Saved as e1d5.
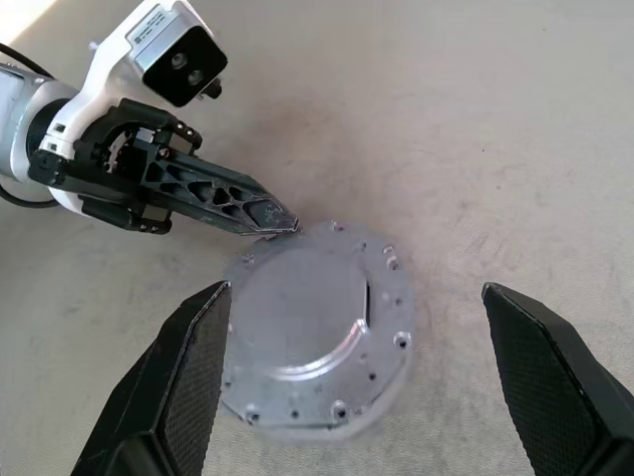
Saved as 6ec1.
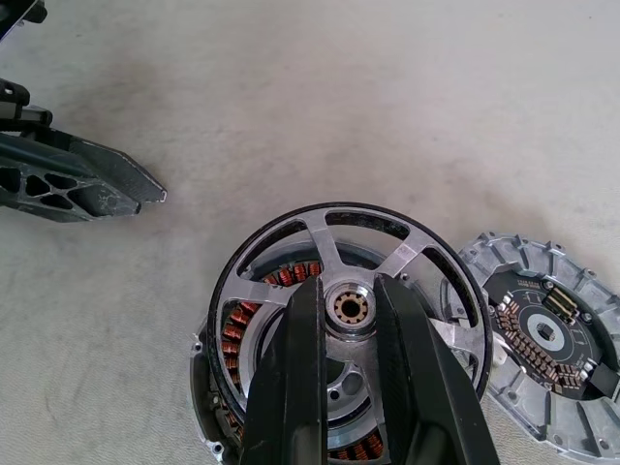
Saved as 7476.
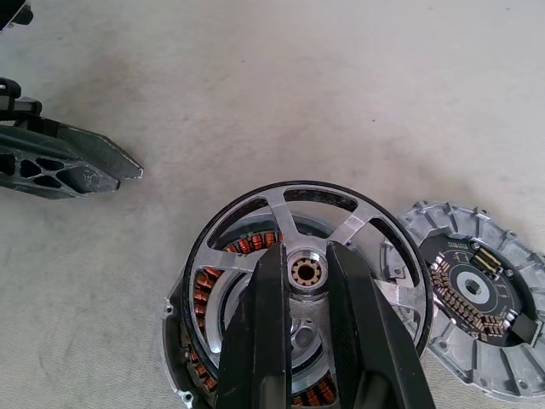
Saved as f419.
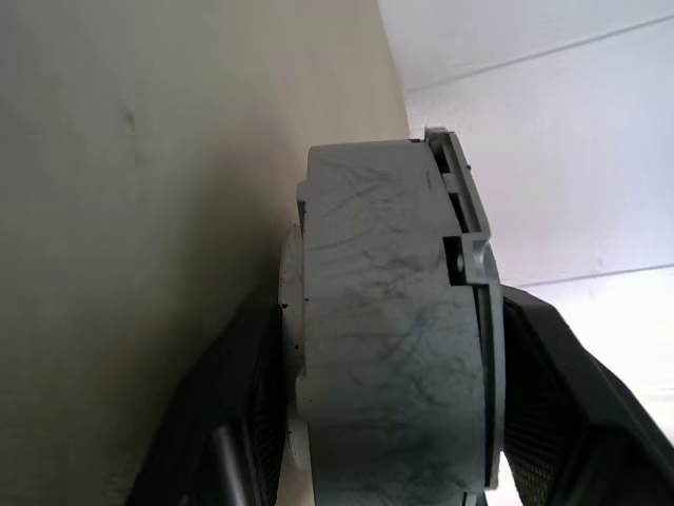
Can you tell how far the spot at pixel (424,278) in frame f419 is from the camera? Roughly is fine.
roughly 73mm

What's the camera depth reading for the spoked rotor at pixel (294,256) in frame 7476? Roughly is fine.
roughly 96mm

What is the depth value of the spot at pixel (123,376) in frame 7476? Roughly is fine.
roughly 152mm

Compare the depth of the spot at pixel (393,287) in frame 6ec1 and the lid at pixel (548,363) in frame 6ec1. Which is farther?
the lid at pixel (548,363) in frame 6ec1

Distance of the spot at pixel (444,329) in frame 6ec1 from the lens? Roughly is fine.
roughly 102mm

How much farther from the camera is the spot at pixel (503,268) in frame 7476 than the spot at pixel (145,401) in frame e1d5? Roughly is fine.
106mm

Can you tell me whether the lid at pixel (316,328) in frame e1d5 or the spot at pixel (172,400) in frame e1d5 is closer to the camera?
the spot at pixel (172,400) in frame e1d5

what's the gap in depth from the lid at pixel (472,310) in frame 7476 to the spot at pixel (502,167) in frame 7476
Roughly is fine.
roughly 53mm

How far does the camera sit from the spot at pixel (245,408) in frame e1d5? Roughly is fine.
roughly 160mm

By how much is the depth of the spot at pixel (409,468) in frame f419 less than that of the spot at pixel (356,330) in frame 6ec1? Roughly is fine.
24mm

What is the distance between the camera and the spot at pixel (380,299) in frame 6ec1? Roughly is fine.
roughly 88mm

